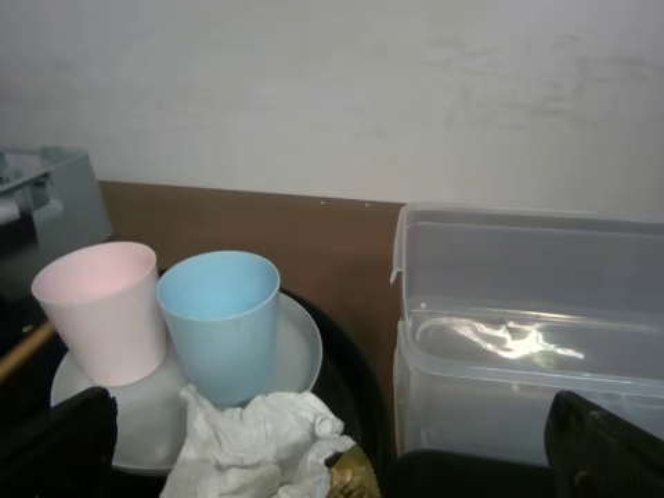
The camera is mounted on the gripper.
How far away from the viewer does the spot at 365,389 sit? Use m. Around 0.313 m.
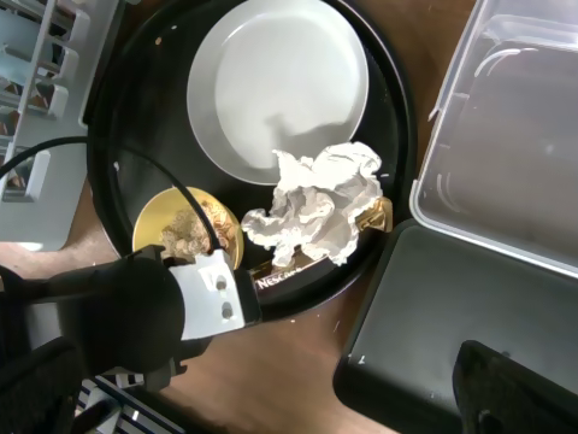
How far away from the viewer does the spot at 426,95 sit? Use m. Around 0.377 m.
